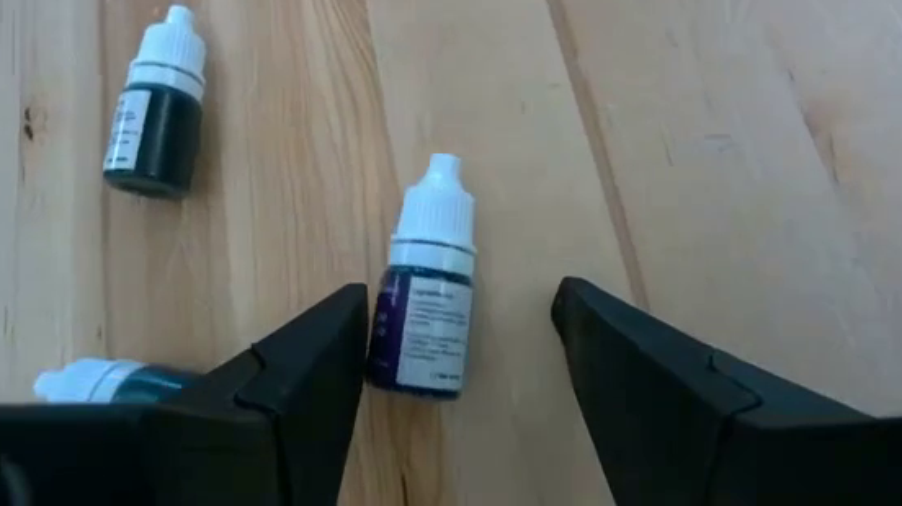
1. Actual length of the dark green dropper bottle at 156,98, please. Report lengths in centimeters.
4.5
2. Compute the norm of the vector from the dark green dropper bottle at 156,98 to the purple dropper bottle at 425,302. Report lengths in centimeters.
7.1
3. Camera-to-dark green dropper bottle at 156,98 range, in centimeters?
11.0
